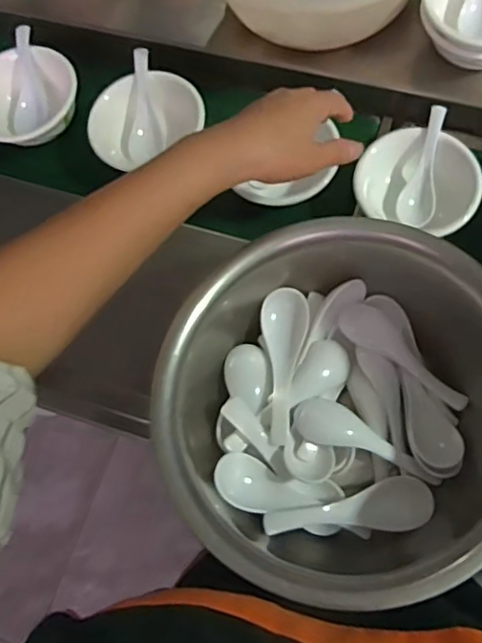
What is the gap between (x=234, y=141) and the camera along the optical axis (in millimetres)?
353

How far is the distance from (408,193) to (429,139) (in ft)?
0.175

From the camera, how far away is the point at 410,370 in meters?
0.428

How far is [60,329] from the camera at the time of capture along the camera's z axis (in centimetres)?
35.3

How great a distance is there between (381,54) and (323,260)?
267mm

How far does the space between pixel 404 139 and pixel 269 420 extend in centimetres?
29.9

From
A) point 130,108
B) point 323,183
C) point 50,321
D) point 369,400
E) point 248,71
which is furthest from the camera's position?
point 248,71

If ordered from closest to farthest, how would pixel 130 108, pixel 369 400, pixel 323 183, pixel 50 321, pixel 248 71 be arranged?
pixel 50 321
pixel 369 400
pixel 323 183
pixel 130 108
pixel 248 71

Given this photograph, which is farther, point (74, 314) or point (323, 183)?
point (323, 183)

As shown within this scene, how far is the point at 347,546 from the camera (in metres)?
0.395

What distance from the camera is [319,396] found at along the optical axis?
0.421m

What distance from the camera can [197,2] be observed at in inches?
27.31

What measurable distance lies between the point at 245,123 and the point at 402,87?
0.300 meters

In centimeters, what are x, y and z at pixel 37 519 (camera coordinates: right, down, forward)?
(-44.4, 43.9, 132.8)

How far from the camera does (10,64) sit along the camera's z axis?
620 mm

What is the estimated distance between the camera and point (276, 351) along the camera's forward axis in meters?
0.429

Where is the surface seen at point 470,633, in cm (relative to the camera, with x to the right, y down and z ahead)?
(11.7, 15.8, 27.5)

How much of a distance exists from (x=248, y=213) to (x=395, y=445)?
30.4 cm

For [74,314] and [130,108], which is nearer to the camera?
[74,314]

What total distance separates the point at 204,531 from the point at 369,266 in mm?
229

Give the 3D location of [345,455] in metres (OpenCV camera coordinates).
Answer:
(0.077, 0.096, 0.401)

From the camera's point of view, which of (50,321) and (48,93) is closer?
(50,321)

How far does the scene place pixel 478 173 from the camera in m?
0.478
